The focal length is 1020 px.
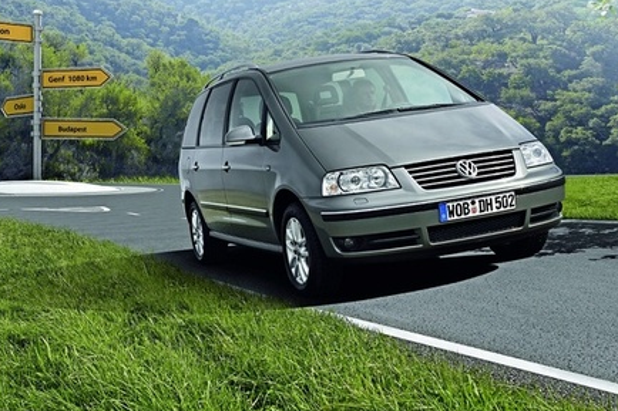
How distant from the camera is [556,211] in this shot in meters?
7.91

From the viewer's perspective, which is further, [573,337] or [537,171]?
[537,171]

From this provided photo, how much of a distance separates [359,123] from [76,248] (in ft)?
14.3

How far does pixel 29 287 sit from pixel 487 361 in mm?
4279

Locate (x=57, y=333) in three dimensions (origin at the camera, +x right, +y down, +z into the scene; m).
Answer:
(-1.50, 0.76, 6.06)

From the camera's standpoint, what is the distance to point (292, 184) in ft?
24.3

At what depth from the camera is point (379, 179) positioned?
710 cm

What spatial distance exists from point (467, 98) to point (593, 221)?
15.6 feet

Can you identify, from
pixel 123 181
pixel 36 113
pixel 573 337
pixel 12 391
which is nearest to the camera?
pixel 12 391

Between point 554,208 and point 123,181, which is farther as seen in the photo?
point 123,181

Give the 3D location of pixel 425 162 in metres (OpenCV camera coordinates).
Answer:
(0.81, -0.30, 7.17)

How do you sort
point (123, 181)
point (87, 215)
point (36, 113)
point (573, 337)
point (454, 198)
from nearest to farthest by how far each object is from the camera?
point (573, 337), point (454, 198), point (87, 215), point (36, 113), point (123, 181)

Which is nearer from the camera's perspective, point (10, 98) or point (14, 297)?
point (14, 297)

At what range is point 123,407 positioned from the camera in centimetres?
443

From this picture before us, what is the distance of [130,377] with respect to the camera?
15.8 ft

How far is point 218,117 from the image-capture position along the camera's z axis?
9.54 m

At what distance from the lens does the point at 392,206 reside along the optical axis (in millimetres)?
7019

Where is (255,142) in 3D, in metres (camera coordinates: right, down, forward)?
(-0.43, -0.50, 8.14)

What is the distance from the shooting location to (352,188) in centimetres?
708

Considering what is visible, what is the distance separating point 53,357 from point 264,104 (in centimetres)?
349

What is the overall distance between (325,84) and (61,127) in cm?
1725

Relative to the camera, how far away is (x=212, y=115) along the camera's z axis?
9713 mm

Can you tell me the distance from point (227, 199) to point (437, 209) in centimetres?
241
